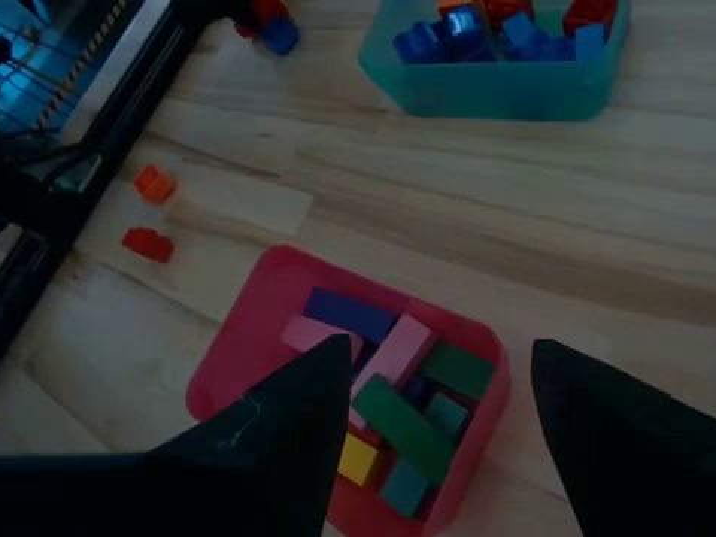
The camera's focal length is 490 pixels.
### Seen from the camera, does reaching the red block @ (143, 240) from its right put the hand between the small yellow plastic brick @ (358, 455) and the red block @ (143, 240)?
yes

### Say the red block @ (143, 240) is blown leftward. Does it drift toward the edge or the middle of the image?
the edge

